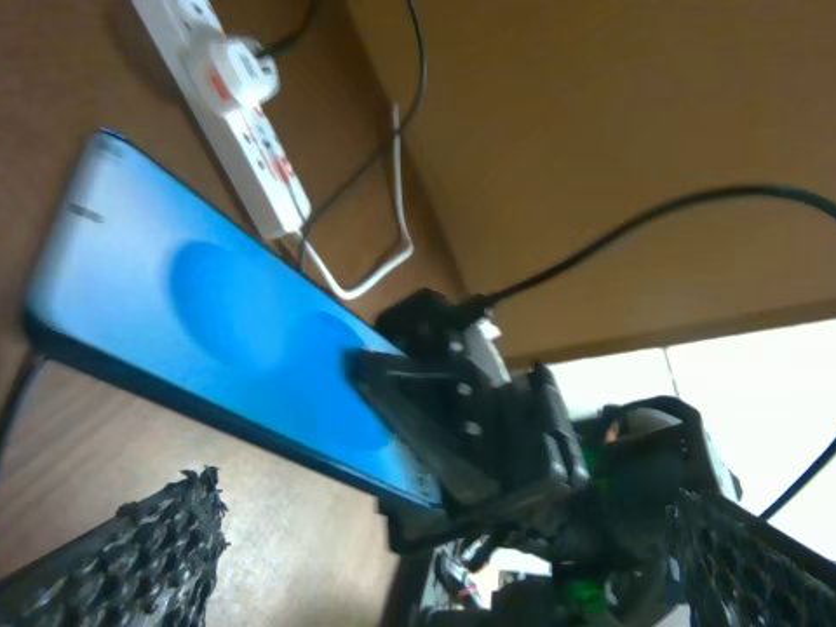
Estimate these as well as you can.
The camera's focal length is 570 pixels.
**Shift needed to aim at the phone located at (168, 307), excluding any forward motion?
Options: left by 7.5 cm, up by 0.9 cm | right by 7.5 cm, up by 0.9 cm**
left by 7.5 cm, up by 0.9 cm

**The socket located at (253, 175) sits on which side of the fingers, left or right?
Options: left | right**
left

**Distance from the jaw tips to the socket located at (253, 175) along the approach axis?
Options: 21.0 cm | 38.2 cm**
38.2 cm

